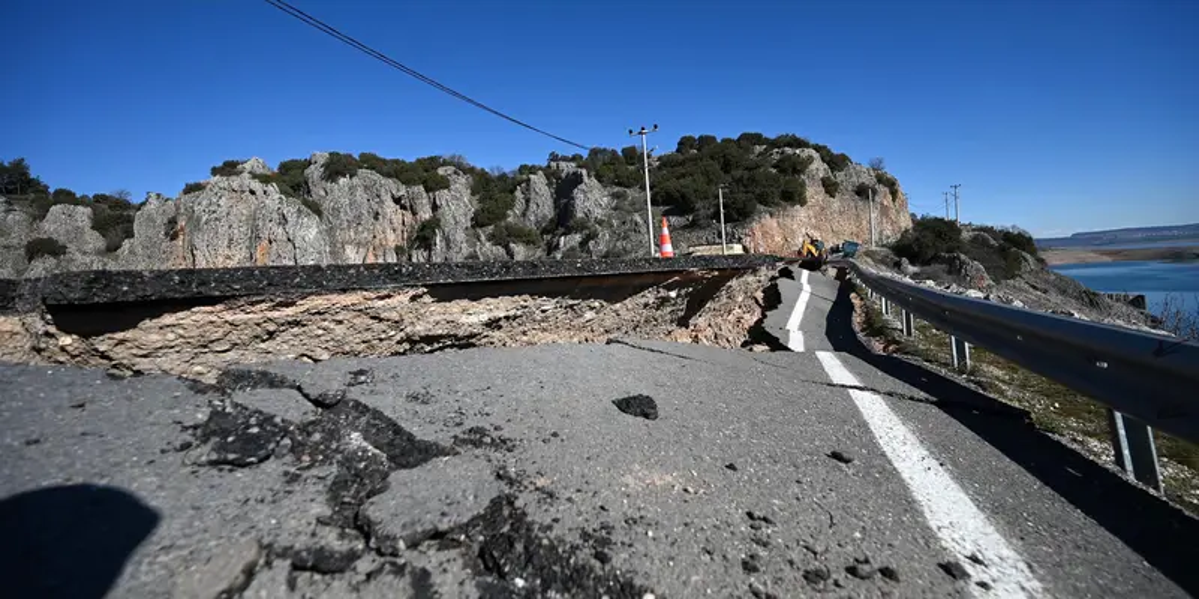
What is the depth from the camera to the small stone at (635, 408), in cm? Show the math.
Edges: (612, 401), (658, 411)
Real size parallel to the image plane ≈ 27.0 cm
Apparent size = √((658 - 612)² + (411 - 401)²) = 47 px
Focal length ≈ 540 px
Distance from the camera = focal length × real size / apparent size = 540 × 27.0 / 47 = 310.2 cm
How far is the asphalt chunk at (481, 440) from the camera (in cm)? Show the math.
Edges: (453, 436), (518, 444)
Real size parallel to the image plane ≈ 28.3 cm
Apparent size = √((518 - 453)² + (444 - 436)²) = 65 px
Distance from the camera = focal length × real size / apparent size = 540 × 28.3 / 65 = 235.1 cm
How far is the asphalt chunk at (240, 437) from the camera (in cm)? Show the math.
Edges: (198, 433), (287, 433)
Real size parallel to the image plane ≈ 32.5 cm
Apparent size = 287 - 198 = 89 px
Distance from the camera = focal length × real size / apparent size = 540 × 32.5 / 89 = 197.2 cm
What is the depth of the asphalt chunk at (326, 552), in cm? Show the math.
Edges: (280, 545), (360, 557)
Real size parallel to the image plane ≈ 22.4 cm
Apparent size = √((360 - 280)² + (557 - 545)²) = 81 px
Distance from the camera = focal length × real size / apparent size = 540 × 22.4 / 81 = 149.3 cm
